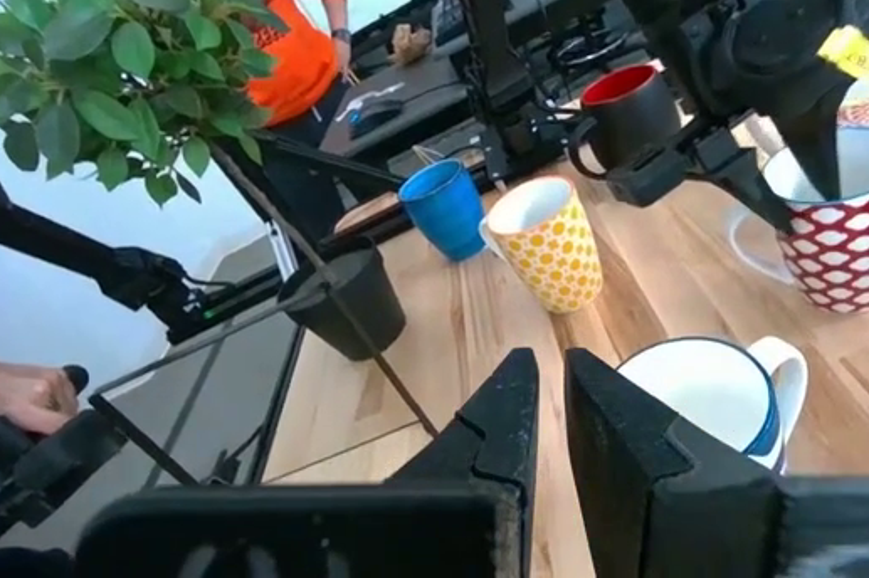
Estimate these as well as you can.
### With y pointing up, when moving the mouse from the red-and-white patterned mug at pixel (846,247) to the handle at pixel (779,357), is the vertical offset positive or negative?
negative

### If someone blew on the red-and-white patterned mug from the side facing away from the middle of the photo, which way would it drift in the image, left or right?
left

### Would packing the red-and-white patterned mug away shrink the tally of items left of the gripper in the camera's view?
no

